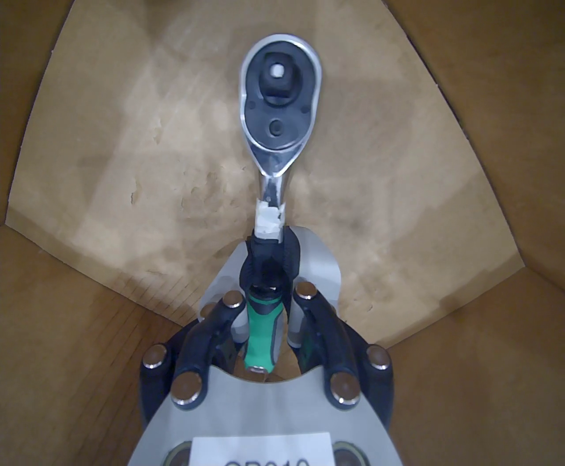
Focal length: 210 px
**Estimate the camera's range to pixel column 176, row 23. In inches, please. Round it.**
3 in.

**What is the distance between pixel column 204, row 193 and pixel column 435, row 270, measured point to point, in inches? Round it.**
7 in.

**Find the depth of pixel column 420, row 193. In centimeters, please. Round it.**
13 cm.

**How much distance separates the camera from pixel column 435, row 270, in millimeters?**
151 mm.

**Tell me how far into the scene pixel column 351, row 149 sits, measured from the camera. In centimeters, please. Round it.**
11 cm.

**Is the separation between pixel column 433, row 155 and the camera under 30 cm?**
Yes.

